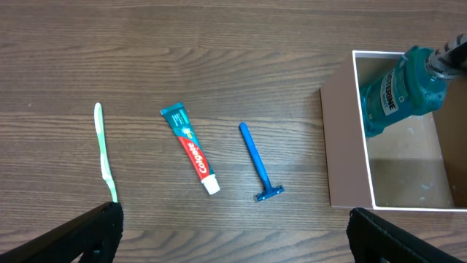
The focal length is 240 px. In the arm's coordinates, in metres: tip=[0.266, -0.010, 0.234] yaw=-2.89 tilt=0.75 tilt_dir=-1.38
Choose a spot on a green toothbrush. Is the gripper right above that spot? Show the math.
Green toothbrush: at (107, 178)
Where the gripper would land: (224, 207)
Error right in the image ~ -0.161 m
Error up in the image ~ 0.036 m
Image right, in the arm's axes = (cos(yaw), sin(yaw)) = (cos(-2.89), sin(-2.89)) = (-0.969, -0.249)
Image up, in the arm's axes = (-sin(yaw), cos(yaw)) = (0.249, -0.969)
Move = error right * image right + error up * image up = -0.161 * (-0.969, -0.249) + 0.036 * (0.249, -0.969) = (0.165, 0.005) m
Goal = tip + move = (0.266, -0.010) + (0.165, 0.005) = (0.431, -0.005) m
Length of the move = sqrt(0.165**2 + 0.005**2) = 0.165 m
Lined up (within 0.02 m)? 0.165 >= 0.02, so no
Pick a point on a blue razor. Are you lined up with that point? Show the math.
Blue razor: at (271, 191)
Where the gripper would land: (224, 207)
Error right in the image ~ 0.065 m
Error up in the image ~ 0.023 m
Image right, in the arm's axes = (cos(yaw), sin(yaw)) = (cos(-2.89), sin(-2.89)) = (-0.969, -0.249)
Image up, in the arm's axes = (-sin(yaw), cos(yaw)) = (0.249, -0.969)
Move = error right * image right + error up * image up = 0.065 * (-0.969, -0.249) + 0.023 * (0.249, -0.969) = (-0.057, -0.038) m
Goal = tip + move = (0.266, -0.010) + (-0.057, -0.038) = (0.209, -0.048) m
Length of the move = sqrt((-0.057)**2 + (-0.038)**2) = 0.069 m
Lined up (within 0.02 m)? 0.069 >= 0.02, so no
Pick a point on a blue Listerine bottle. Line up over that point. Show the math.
Blue Listerine bottle: at (406, 93)
Where the gripper would land: (224, 207)
Error right in the image ~ 0.194 m
Error up in the image ~ 0.120 m
Image right, in the arm's axes = (cos(yaw), sin(yaw)) = (cos(-2.89), sin(-2.89)) = (-0.969, -0.249)
Image up, in the arm's axes = (-sin(yaw), cos(yaw)) = (0.249, -0.969)
Move = error right * image right + error up * image up = 0.194 * (-0.969, -0.249) + 0.120 * (0.249, -0.969) = (-0.158, -0.165) m
Goal = tip + move = (0.266, -0.010) + (-0.158, -0.165) = (0.108, -0.175) m
Length of the move = sqrt((-0.158)**2 + (-0.165)**2) = 0.228 m
Lined up before moving (within 0.02 m)? 0.228 >= 0.02, so no
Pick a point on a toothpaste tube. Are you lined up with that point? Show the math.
Toothpaste tube: at (174, 113)
Where the gripper would land: (224, 207)
Error right in the image ~ -0.077 m
Error up in the image ~ 0.132 m
Image right, in the arm's axes = (cos(yaw), sin(yaw)) = (cos(-2.89), sin(-2.89)) = (-0.969, -0.249)
Image up, in the arm's axes = (-sin(yaw), cos(yaw)) = (0.249, -0.969)
Move = error right * image right + error up * image up = -0.077 * (-0.969, -0.249) + 0.132 * (0.249, -0.969) = (0.107, -0.109) m
Goal = tip + move = (0.266, -0.010) + (0.107, -0.109) = (0.373, -0.119) m
Length of the move = sqrt(0.107**2 + (-0.109)**2) = 0.153 m
Lined up (within 0.02 m)? 0.153 >= 0.02, so no
